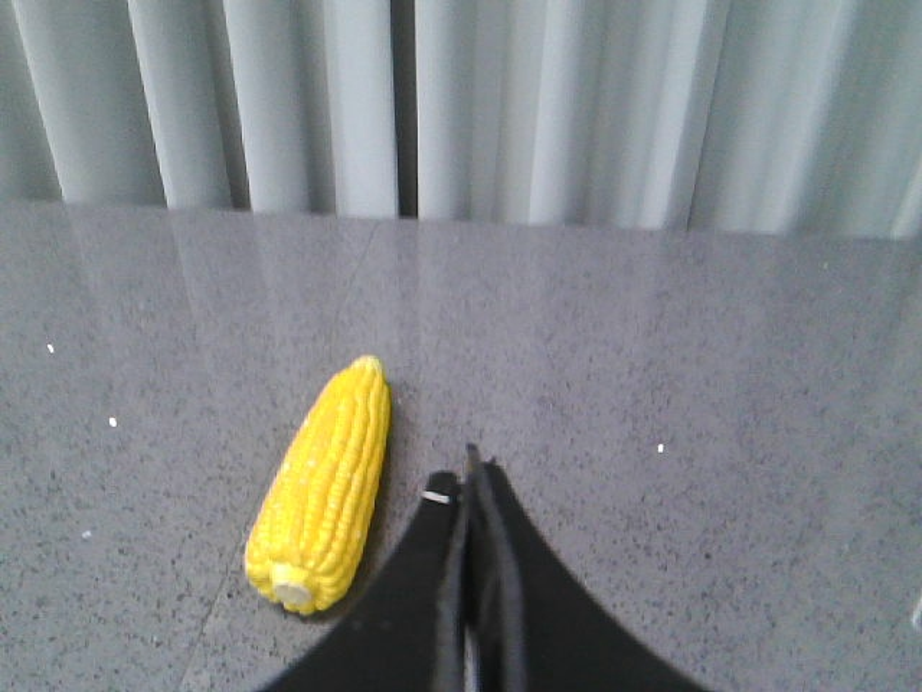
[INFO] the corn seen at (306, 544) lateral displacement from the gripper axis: 70 mm to the left.
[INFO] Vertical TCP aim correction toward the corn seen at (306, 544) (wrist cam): Down.
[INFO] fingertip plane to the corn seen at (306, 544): 159 mm.
